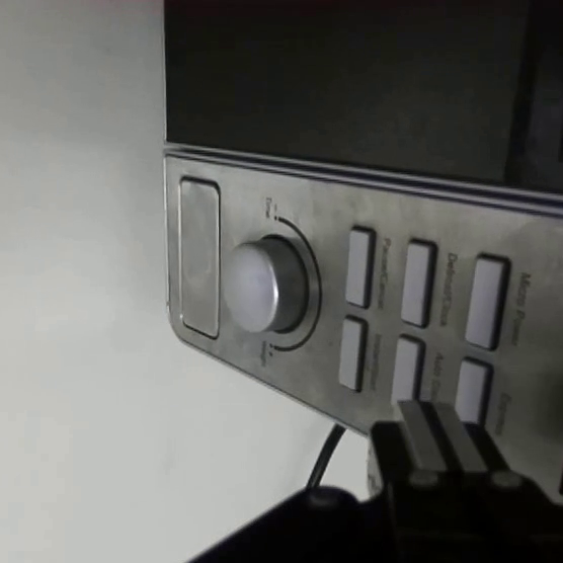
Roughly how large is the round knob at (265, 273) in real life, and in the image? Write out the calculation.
Real size ≈ 3.0 cm
Endpoints: (260, 240), (274, 332)
Apparent size = √((274 − 260)² + (332 − 240)²) = 93 px
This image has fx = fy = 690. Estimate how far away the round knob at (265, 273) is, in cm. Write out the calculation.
Distance = focal length × real size / apparent size = 690 × 3.0 / 93 = 22.3 cm
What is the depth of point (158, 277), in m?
0.305
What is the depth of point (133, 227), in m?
0.290
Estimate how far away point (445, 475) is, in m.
0.129
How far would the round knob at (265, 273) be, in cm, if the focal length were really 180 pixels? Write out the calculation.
Distance = focal length × real size / apparent size = 180 × 3.0 / 93 = 5.8 cm
